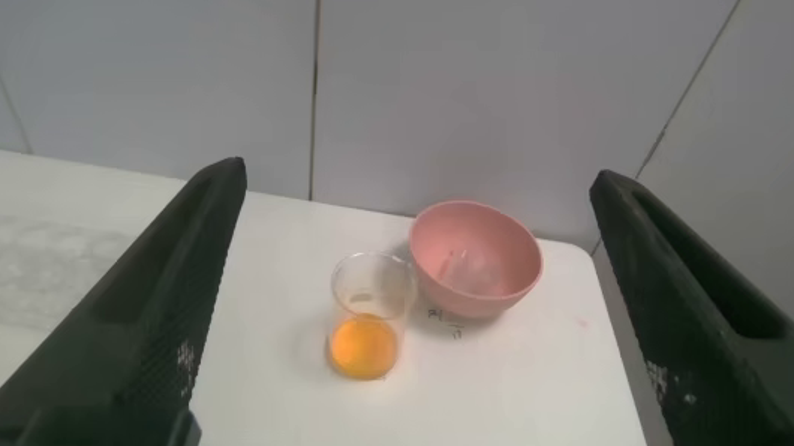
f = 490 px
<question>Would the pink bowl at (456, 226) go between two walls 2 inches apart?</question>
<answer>no</answer>
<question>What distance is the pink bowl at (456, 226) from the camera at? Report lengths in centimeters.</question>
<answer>about 59.7 centimeters</answer>
